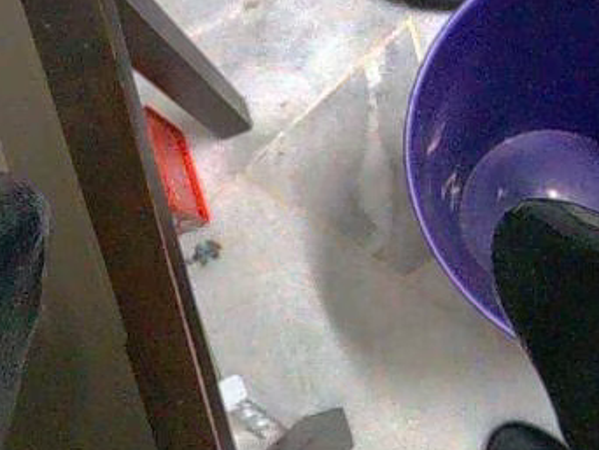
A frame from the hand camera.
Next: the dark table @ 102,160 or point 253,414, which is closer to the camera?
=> dark table @ 102,160
